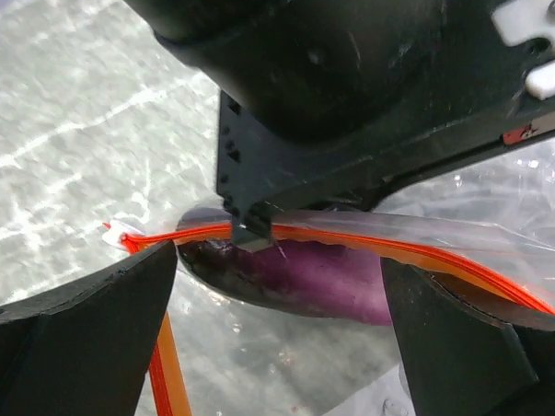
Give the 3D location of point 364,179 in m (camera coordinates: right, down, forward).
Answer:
(0.022, -0.007, 0.091)

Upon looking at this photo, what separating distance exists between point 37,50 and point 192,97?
0.156 m

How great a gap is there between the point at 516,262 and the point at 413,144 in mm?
149

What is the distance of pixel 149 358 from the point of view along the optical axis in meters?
0.126

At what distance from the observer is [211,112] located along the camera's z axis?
0.249 metres

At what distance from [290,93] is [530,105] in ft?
0.157

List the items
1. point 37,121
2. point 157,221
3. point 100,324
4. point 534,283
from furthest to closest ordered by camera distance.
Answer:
point 37,121, point 157,221, point 534,283, point 100,324

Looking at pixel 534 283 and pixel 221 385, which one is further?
pixel 221 385

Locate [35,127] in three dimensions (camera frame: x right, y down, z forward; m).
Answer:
(-0.186, -0.062, 0.281)

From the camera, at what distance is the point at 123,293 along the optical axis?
0.349 feet

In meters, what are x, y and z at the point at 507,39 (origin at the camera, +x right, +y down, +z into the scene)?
(0.046, -0.033, 0.069)

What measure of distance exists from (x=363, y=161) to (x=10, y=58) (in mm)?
350

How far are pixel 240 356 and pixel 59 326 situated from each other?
14.0cm

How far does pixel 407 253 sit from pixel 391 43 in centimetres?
7.0

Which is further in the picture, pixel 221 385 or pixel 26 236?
pixel 26 236

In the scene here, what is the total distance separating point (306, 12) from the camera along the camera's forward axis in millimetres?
62

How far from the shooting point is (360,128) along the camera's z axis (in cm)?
8.4

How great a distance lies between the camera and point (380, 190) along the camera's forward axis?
0.145 m

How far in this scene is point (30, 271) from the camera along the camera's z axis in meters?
0.249

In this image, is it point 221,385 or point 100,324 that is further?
point 221,385

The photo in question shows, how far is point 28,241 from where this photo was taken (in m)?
0.255

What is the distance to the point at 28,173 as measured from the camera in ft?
0.889

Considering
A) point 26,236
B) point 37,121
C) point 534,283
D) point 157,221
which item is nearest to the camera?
point 534,283
